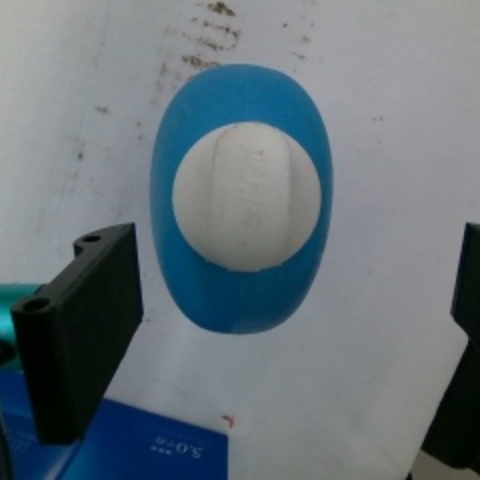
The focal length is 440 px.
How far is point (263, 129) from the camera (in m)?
0.091
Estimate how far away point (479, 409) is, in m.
0.371
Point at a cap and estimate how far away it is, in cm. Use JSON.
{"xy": [249, 197], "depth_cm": 8.8}
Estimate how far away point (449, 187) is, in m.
0.294
